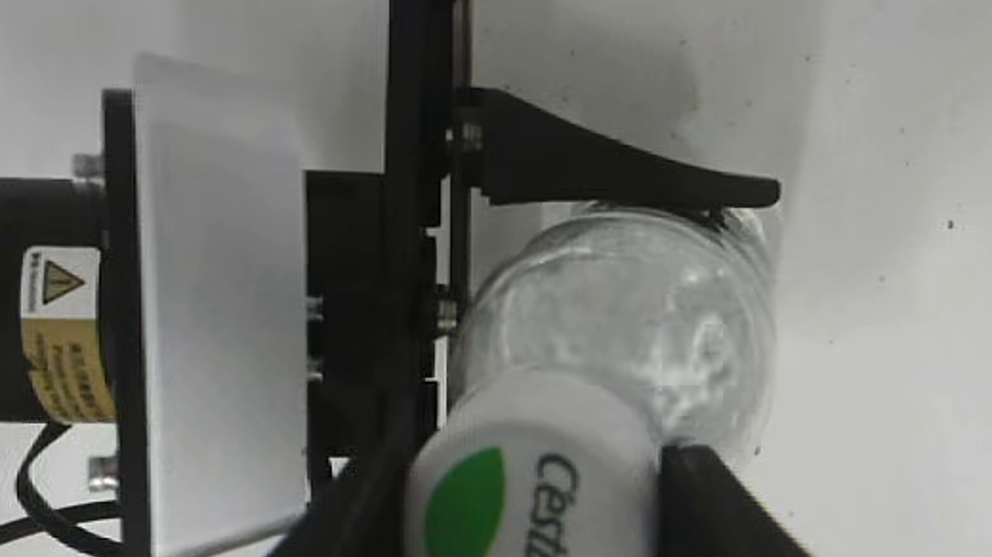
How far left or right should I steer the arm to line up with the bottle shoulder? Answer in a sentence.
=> For the fingers to line up with the bottle shoulder, the hand should shift 0.019 m to the right.
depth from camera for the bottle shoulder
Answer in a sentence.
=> Relative to the camera, the bottle shoulder sits at a depth of 0.168 m.
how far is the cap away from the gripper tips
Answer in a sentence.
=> Measured at the fingertips, my distance to the cap is 0.013 m.
